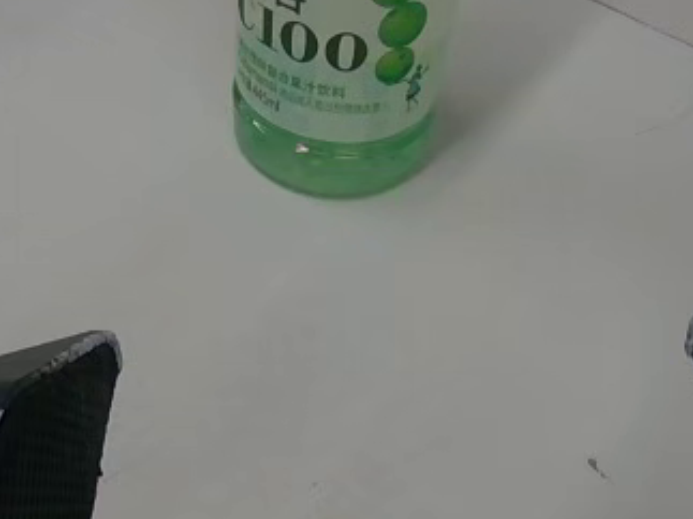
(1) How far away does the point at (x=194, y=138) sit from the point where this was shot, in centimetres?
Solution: Close to 26.2 centimetres.
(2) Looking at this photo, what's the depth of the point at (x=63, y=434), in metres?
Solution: I'd say 0.082 metres.
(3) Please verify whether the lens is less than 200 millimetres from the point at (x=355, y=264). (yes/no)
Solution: No
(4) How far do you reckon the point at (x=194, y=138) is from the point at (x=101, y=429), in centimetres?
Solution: That's roughly 17.0 centimetres.
